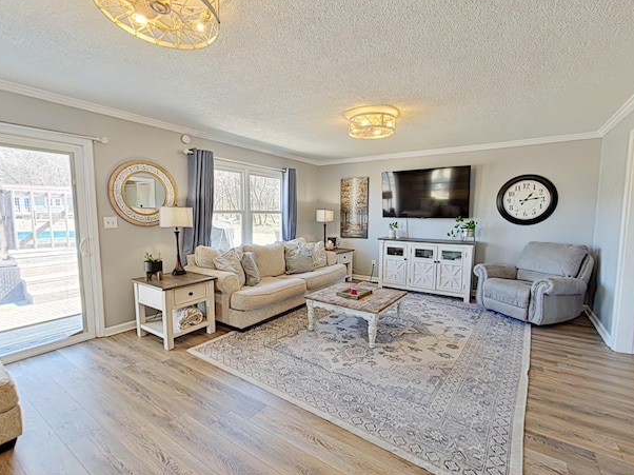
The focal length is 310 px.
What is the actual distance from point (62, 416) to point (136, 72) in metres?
2.49

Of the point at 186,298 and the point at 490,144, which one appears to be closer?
the point at 186,298

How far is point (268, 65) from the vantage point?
225 cm

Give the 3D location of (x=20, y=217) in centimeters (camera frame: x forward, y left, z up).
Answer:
(283, 269, 18)

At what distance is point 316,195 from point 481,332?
13.5 feet

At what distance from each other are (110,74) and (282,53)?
4.69 feet

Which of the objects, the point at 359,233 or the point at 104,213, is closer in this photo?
the point at 104,213

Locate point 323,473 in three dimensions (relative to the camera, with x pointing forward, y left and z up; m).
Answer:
(1.60, -0.04, -1.24)

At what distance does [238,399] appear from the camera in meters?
2.23

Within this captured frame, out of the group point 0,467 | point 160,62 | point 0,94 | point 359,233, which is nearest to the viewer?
point 0,467

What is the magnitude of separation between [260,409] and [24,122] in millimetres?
3185

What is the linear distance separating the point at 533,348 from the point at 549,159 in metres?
2.79

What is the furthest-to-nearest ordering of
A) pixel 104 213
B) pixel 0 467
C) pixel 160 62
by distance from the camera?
1. pixel 104 213
2. pixel 160 62
3. pixel 0 467

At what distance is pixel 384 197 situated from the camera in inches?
220

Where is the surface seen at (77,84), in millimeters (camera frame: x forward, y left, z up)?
(2654, 2032, 1295)

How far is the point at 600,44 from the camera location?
1.87 metres

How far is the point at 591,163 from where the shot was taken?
160 inches

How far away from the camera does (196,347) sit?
3088mm

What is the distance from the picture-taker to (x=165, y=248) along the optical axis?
388 centimetres

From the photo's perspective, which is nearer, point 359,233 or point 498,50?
point 498,50

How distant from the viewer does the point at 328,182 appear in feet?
21.0

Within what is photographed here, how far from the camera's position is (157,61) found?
2.20 m

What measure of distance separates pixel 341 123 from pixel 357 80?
1.19 metres
